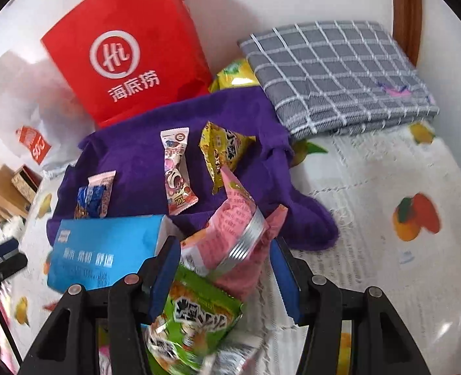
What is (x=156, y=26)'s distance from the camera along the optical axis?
0.631ft

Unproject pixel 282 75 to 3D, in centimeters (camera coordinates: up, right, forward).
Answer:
(15.6, 7.3, 24.3)

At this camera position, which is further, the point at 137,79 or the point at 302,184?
the point at 137,79

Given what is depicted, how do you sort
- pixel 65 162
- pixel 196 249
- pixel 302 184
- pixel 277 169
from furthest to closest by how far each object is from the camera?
pixel 65 162 > pixel 302 184 > pixel 277 169 > pixel 196 249

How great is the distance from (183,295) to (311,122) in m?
0.21

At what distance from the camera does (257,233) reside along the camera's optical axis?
11.4 cm

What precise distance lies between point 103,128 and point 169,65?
0.604ft

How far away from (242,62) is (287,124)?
0.16 metres

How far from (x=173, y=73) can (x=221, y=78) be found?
0.08 m

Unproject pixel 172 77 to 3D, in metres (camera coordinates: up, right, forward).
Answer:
(0.167, -0.087, 0.262)

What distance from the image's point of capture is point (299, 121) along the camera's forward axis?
21.5 centimetres

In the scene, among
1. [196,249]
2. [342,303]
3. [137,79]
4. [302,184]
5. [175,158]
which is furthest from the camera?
[137,79]

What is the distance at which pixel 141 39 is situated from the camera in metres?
0.20

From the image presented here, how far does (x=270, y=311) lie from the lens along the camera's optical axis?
0.455ft

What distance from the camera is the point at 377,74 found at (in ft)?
0.77

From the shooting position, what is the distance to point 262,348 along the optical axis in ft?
0.40

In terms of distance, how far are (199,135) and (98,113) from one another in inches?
8.30

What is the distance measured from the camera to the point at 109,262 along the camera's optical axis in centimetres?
12.7

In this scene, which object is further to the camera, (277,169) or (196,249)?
(277,169)

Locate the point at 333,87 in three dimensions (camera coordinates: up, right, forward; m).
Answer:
(0.143, 0.148, 0.233)

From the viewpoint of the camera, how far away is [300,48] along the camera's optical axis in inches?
10.29

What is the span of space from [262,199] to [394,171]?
16.5 centimetres

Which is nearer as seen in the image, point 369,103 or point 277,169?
point 277,169
